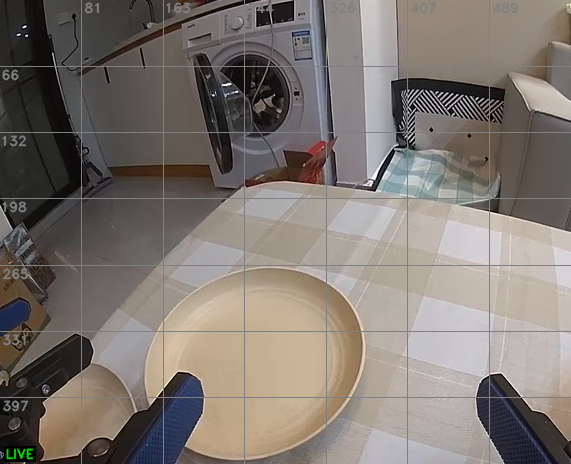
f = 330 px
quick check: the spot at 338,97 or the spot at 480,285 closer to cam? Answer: the spot at 480,285
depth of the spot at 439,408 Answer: 8.3 inches
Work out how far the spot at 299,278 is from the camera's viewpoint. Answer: 12.9 inches
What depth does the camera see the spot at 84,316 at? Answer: 42.4 inches
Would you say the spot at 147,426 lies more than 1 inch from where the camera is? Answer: yes
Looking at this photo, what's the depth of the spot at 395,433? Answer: 8.0 inches
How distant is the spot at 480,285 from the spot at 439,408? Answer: 6.0 inches
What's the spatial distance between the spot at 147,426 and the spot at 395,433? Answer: 8.0 inches
